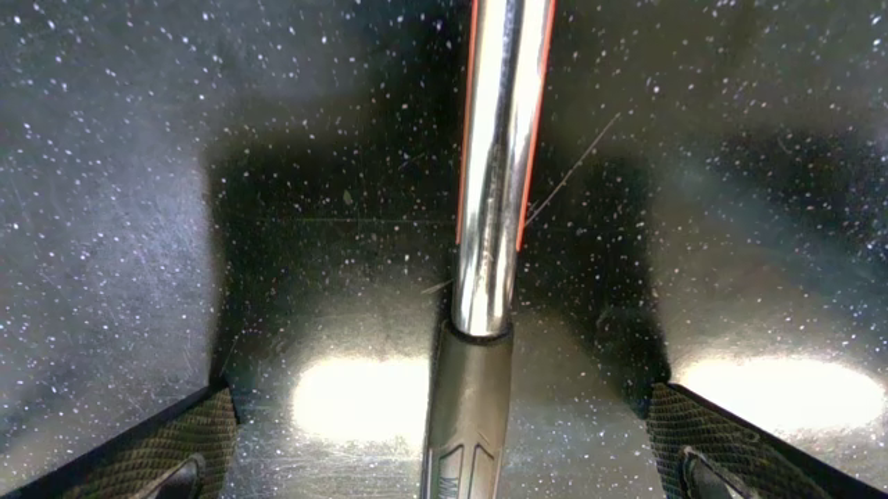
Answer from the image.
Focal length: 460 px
How far do I need to slide sideways to line up with the dark grey handle at pixel [465, 417]?
Right by 0.4 cm.

For the fingers to point straight at the chrome shaft at pixel [493, 154], how much horizontal and vertical travel is needed?
(A) right by 0.8 cm; up by 5.4 cm (B) right by 0.8 cm; down by 5.4 cm
A

